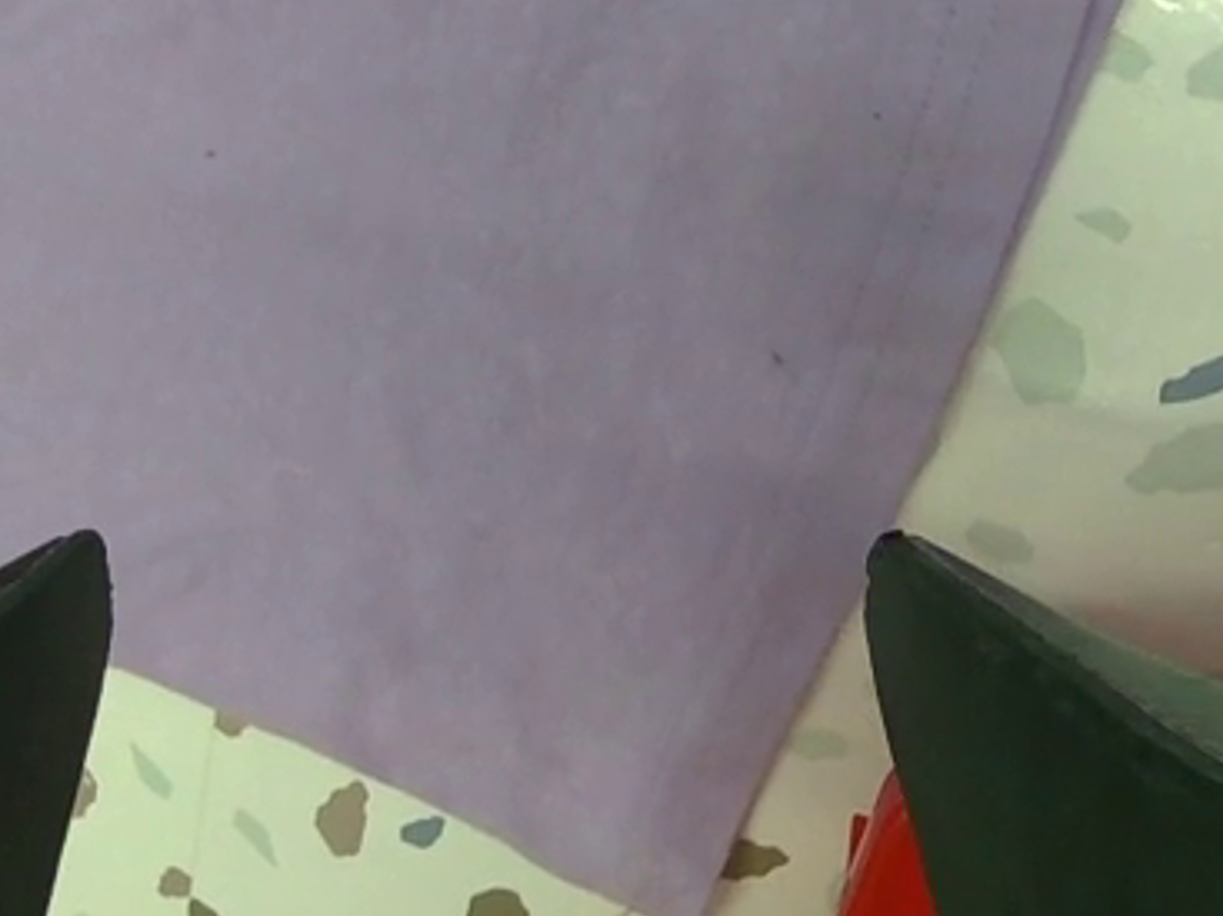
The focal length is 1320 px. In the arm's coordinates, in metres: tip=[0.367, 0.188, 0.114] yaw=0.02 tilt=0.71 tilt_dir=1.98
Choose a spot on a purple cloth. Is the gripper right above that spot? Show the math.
Purple cloth: at (378, 104)
Spot straight below the gripper: (659, 391)
Gap right in the picture ≈ -0.055 m
Gap up in the picture ≈ 0.052 m
Picture right, in the arm's axes = (cos(yaw), sin(yaw)) = (cos(0.02), sin(0.02)) = (1.000, 0.020)
Picture up, in the arm's axes = (-sin(yaw), cos(yaw)) = (-0.020, 1.000)
Move = gap right * picture right + gap up * picture up = -0.055 * (1.000, 0.020) + 0.052 * (-0.020, 1.000) = (-0.056, 0.051) m
Goal = tip + move = (0.367, 0.188) + (-0.056, 0.051) = (0.311, 0.239) m
Distance to move = sqrt((-0.056)^2 + 0.051^2) = 0.076 m
Lined up (within 0.02 m)? 0.076 >= 0.02, so no
